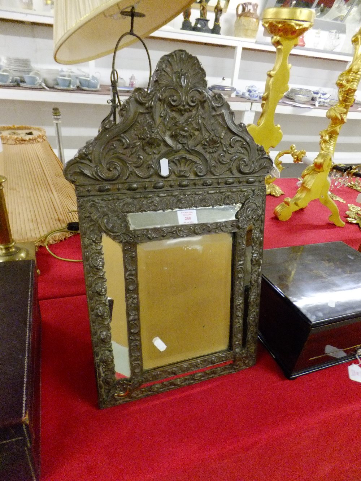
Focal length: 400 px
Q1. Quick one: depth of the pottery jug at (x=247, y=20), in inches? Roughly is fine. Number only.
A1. 72

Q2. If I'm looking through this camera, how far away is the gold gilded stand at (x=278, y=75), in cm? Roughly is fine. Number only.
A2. 103

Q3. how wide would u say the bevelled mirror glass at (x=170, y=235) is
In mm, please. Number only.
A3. 291

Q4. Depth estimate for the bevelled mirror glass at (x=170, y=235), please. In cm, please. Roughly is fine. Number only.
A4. 64

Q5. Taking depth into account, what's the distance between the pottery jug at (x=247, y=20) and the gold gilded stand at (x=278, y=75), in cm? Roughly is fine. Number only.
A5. 99

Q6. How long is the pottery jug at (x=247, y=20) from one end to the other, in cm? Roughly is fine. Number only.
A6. 17

